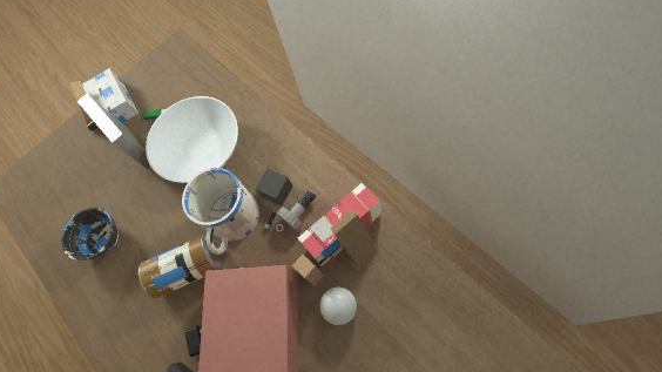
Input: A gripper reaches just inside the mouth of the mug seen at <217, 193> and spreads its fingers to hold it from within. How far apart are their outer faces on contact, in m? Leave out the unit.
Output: 0.090
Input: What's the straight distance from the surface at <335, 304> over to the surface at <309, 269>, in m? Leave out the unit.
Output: 0.065
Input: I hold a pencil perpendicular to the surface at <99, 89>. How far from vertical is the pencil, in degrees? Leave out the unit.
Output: 0
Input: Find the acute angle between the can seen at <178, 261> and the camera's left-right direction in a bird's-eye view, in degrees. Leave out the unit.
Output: 23
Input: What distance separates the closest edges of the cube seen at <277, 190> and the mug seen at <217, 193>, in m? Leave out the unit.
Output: 0.013
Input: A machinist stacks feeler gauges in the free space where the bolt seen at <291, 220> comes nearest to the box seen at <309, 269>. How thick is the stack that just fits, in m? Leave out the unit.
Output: 0.058
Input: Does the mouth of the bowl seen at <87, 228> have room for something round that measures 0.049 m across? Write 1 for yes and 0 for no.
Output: 1
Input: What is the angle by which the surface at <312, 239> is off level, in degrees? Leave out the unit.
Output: 0
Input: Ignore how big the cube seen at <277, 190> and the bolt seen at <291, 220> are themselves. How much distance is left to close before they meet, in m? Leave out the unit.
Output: 0.014
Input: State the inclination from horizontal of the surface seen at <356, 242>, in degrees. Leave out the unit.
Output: 72
